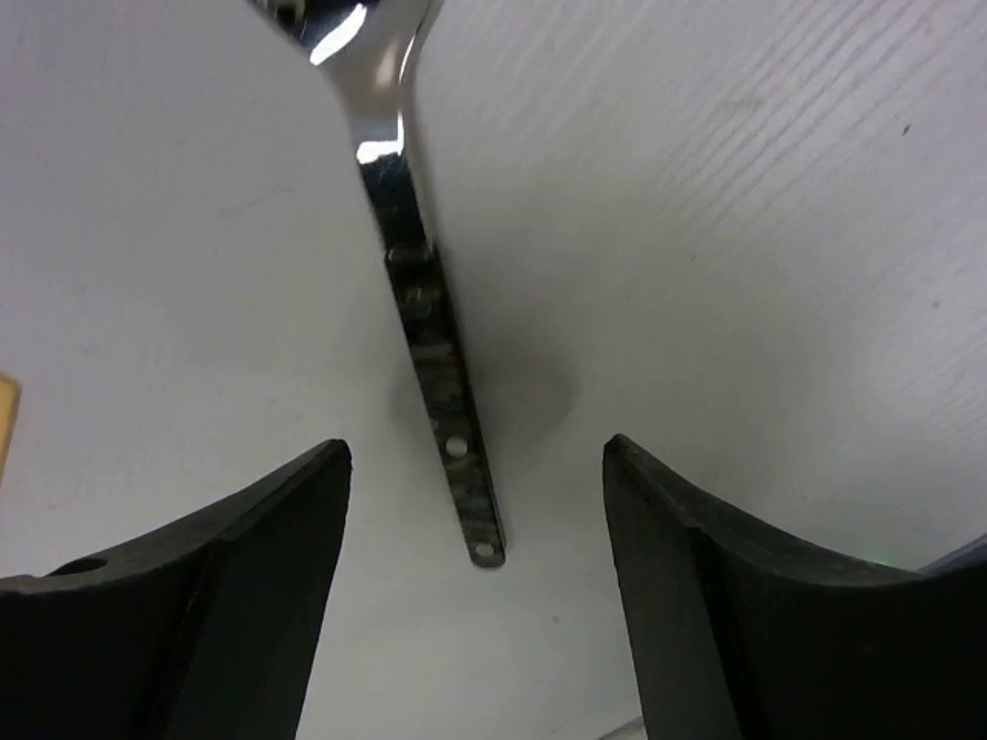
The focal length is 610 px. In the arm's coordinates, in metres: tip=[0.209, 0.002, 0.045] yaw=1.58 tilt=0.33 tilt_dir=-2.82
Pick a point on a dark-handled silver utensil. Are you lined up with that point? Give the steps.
Dark-handled silver utensil: pixel (440, 370)
Going straight down, the gripper lands at: (487, 394)
Error right in the picture: about -0.011 m
Error up in the picture: about 0.013 m
Picture right, in the arm's axes = (cos(yaw), sin(yaw)) = (cos(1.58), sin(1.58)) = (-0.009, 1.000)
Picture up, in the arm's axes = (-sin(yaw), cos(yaw)) = (-1.000, -0.009)
Move = error right * picture right + error up * picture up = -0.011 * (-0.009, 1.000) + 0.013 * (-1.000, -0.009) = (-0.013, -0.011) m
New position = tip + move = (0.209, 0.002) + (-0.013, -0.011) = (0.196, -0.009) m
Length of the move = sqrt((-0.013)^2 + (-0.011)^2) = 0.017 m
Lined up (within 0.02 m)? 0.017 < 0.02, so yes
